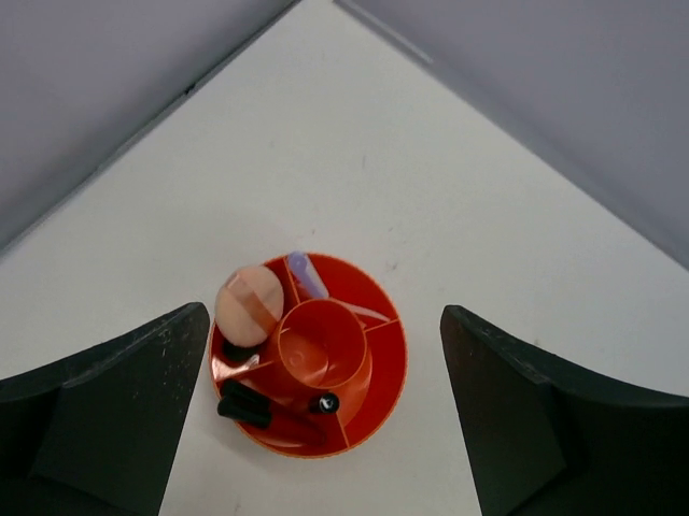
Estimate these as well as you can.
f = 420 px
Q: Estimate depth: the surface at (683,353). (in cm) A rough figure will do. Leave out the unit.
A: 54
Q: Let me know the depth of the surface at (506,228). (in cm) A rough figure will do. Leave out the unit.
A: 53
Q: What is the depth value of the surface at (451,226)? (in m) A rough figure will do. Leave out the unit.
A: 0.50
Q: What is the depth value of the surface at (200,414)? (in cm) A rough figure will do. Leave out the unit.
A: 35
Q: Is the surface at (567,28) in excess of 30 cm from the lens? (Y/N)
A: Y
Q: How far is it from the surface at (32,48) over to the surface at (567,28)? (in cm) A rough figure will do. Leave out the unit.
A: 54
